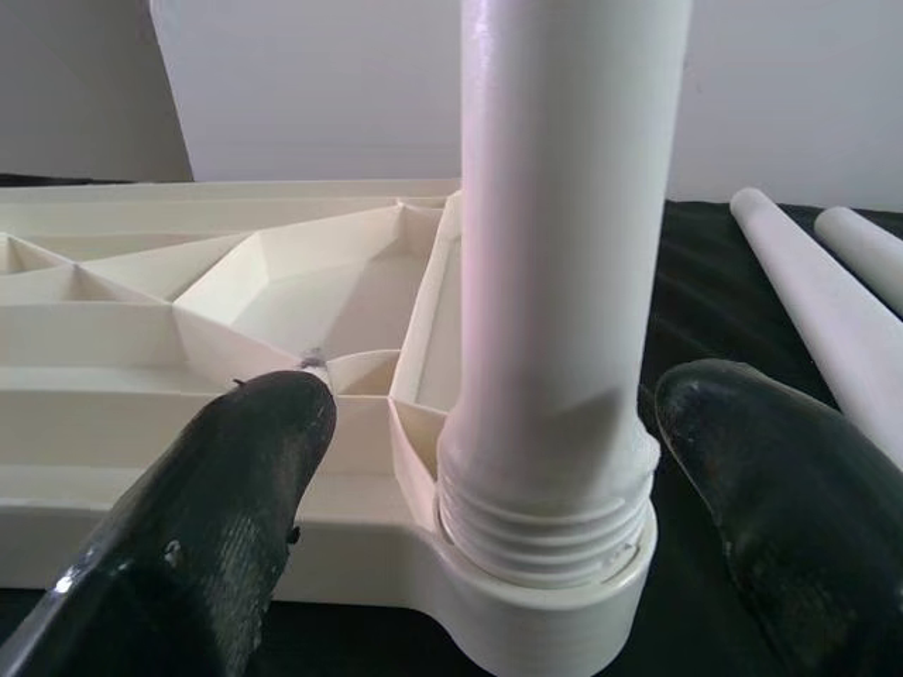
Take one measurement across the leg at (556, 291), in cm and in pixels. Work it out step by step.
Physical size ≈ 3.1 cm
Edge pixels: (462, 287), (650, 296)
Size in the image = √((650 − 462)² + (296 − 287)²) = 188 px
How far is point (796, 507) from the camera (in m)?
0.066
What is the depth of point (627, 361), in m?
0.096
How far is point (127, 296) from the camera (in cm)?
27.4
